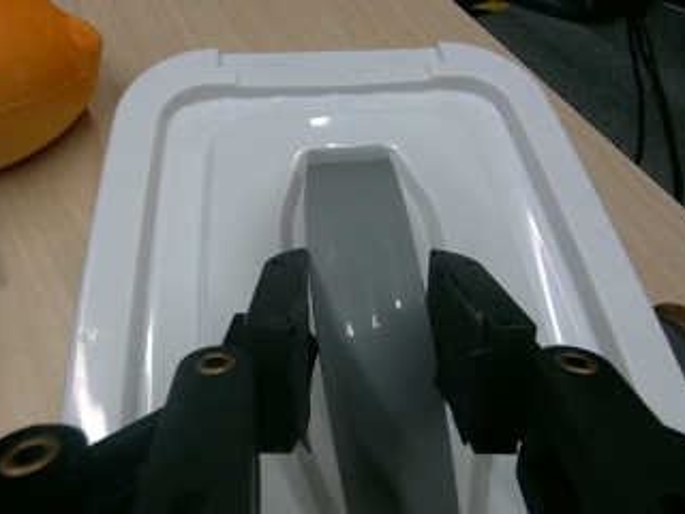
point (587, 378) distance to camera: 6.7 centimeters
point (234, 350) observed depth: 7.2 centimeters
point (275, 324) z-depth: 7.4 centimeters
point (369, 311) z-depth: 9.6 centimeters
camera proximity point (666, 221) vs point (369, 315): point (369, 315)
